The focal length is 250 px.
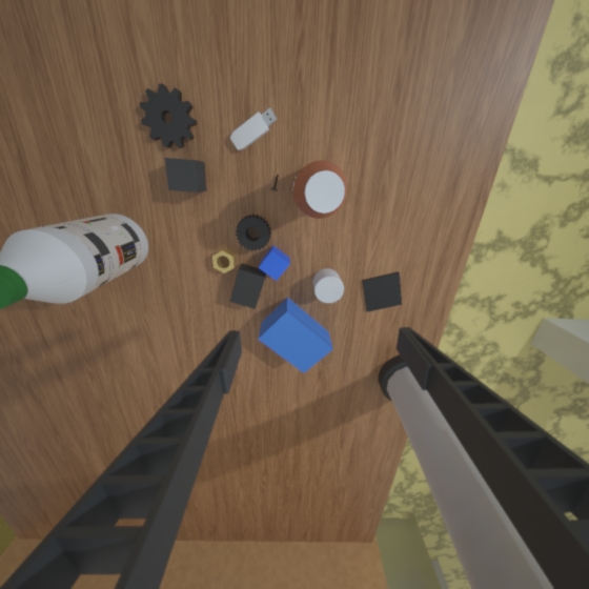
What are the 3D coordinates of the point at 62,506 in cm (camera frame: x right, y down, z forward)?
(-51.1, 46.7, 56.1)

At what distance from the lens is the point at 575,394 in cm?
126.2

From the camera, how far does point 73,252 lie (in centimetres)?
21.7

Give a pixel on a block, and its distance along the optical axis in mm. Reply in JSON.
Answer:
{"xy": [275, 263], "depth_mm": 307}

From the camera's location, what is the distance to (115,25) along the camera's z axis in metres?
0.238

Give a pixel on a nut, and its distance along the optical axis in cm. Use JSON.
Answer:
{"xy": [222, 266], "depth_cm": 32.8}

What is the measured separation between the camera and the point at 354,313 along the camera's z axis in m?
0.367

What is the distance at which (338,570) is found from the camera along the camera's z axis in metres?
0.590

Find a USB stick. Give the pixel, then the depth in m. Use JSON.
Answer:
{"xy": [252, 129], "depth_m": 0.265}

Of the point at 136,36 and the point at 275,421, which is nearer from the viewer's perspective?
the point at 136,36

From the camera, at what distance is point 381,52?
9.75 inches

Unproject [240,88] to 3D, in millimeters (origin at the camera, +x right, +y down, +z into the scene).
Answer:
(-55, -209, 258)

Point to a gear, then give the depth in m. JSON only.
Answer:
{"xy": [247, 238], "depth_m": 0.304}

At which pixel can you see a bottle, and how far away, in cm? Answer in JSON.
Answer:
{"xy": [320, 188], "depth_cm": 19.4}

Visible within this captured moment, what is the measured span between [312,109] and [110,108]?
210 millimetres

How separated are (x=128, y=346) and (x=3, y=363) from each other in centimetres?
20.5

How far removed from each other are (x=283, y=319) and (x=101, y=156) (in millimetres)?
275

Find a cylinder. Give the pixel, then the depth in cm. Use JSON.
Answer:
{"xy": [327, 286], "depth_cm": 31.6}

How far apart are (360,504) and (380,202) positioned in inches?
25.08

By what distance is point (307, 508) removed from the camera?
0.573 metres

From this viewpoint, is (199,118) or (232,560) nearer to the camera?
(199,118)

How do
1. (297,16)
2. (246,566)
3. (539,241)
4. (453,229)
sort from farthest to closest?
(539,241)
(246,566)
(453,229)
(297,16)

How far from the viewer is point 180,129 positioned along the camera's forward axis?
0.265m
